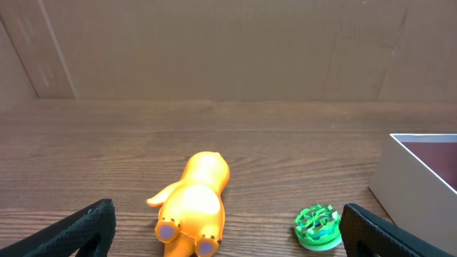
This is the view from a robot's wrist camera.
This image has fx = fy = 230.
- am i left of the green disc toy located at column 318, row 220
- yep
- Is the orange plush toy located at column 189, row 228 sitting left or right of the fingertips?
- left
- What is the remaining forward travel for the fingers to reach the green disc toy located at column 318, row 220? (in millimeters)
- 109 mm
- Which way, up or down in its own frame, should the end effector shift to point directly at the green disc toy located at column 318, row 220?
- down
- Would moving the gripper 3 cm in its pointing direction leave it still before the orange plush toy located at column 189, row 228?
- yep
